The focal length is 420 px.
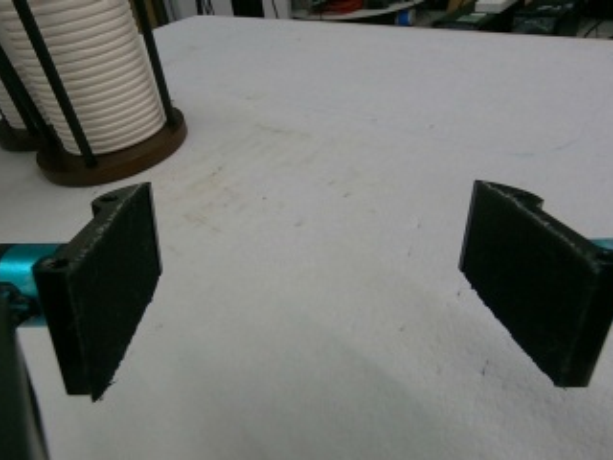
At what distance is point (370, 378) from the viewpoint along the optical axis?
0.448 feet

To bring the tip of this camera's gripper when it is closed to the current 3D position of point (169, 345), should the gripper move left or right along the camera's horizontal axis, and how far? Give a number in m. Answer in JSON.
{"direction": "left", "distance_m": 0.053}

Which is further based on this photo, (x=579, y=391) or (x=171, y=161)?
(x=171, y=161)

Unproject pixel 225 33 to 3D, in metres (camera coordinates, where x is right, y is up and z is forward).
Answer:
(-0.106, 0.254, 0.531)

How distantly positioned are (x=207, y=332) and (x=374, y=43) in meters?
0.358

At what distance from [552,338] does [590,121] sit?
21.8 centimetres

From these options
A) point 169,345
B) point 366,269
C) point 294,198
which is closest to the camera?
point 169,345

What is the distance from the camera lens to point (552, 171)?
0.700 ft

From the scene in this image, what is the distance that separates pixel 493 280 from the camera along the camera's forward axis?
10.1 cm

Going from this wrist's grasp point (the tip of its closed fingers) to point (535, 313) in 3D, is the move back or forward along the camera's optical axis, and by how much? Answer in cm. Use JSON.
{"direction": "back", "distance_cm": 2.6}

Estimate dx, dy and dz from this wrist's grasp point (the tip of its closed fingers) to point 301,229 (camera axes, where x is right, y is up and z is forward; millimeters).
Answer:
(-3, 7, 88)

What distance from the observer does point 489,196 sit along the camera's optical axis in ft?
0.336

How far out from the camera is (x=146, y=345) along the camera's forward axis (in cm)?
15.5

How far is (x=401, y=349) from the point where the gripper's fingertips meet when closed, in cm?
5.6

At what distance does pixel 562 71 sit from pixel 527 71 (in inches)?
0.85

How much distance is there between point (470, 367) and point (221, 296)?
96 millimetres

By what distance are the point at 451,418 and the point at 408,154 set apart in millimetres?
155

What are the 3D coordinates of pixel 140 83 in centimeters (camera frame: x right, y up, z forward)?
(-10.8, 9.6, 26.4)

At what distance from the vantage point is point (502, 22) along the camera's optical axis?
145.5 centimetres

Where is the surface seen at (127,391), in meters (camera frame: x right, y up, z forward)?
(-0.063, -0.057, 0.141)

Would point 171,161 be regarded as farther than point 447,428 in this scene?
Yes

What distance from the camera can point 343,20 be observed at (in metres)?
2.508

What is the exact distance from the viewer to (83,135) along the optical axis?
0.805ft

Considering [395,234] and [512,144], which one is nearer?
[395,234]

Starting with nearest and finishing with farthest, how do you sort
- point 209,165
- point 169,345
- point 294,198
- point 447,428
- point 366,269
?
point 447,428 → point 169,345 → point 366,269 → point 294,198 → point 209,165

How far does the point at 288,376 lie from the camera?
0.140 m
